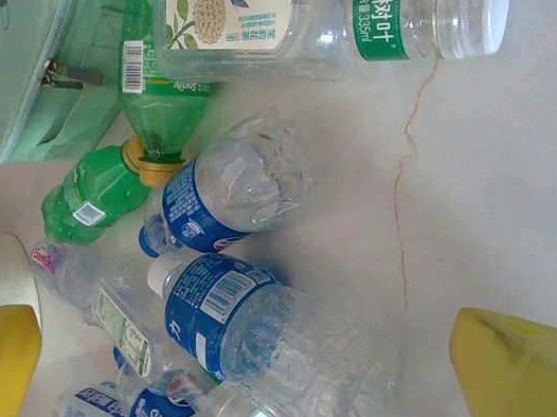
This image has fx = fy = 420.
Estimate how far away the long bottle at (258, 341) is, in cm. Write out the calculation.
Actual size ≈ 12.7 cm
Endpoints: (165, 304), (390, 395)
Apparent size = sqrt((390 - 165)^2 + (395 - 304)^2) = 243 px
Depth = focal length * actual size / apparent size = 420 * 12.7 / 243 = 22.0 cm
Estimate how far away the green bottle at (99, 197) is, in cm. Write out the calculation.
Actual size ≈ 5.4 cm
Endpoints: (75, 166), (117, 219)
Apparent size = sqrt((117 - 75)^2 + (219 - 166)^2) = 68 px
Depth = focal length * actual size / apparent size = 420 * 5.4 / 68 = 33.4 cm
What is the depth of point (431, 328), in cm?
19.3
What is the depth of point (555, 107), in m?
0.154
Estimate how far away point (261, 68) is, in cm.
18.8
